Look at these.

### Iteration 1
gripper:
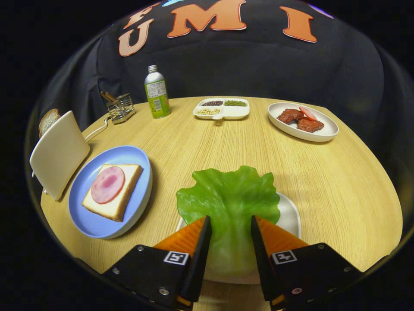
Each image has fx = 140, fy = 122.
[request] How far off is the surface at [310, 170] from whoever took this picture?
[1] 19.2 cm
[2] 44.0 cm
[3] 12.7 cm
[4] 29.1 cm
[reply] 1
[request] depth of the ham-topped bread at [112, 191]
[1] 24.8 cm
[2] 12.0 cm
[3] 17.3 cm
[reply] 3
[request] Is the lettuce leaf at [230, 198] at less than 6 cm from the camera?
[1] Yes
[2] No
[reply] 2

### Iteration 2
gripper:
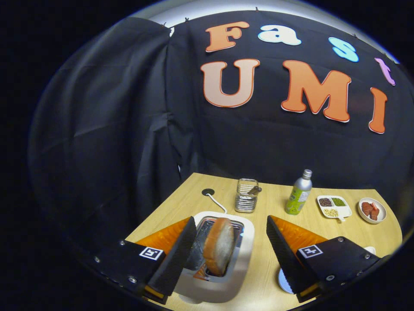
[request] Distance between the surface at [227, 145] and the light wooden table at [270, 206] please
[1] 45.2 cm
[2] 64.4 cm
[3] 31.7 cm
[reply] 1
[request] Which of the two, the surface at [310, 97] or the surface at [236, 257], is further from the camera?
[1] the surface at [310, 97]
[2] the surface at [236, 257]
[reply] 1
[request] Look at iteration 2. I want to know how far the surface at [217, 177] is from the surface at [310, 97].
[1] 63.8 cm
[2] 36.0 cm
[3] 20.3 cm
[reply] 1
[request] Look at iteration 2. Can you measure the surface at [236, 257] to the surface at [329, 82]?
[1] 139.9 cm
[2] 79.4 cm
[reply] 2

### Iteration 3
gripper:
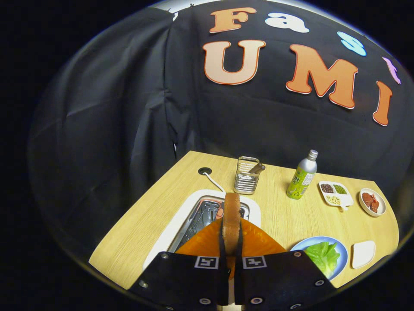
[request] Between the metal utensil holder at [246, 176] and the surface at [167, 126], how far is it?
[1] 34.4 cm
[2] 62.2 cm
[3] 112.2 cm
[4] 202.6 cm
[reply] 2
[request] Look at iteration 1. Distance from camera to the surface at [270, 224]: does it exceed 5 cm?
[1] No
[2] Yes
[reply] 2
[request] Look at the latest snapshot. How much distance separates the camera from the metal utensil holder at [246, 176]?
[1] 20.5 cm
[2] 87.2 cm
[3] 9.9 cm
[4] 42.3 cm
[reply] 4

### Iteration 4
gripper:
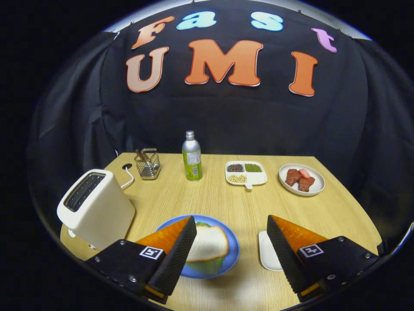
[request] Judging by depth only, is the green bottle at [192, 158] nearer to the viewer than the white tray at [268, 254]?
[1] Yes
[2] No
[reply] 2
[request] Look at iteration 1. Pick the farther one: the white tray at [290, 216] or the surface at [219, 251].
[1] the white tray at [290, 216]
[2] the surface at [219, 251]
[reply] 1
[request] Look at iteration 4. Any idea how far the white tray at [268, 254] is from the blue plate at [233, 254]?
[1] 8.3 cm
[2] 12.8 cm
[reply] 1
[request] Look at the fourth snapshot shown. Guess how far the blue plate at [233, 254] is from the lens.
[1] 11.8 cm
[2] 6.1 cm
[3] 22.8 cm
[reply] 3
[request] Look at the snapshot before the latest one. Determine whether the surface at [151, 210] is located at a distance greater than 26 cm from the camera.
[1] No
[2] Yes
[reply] 2
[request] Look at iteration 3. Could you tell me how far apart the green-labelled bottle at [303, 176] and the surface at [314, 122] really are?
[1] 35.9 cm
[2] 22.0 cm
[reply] 1
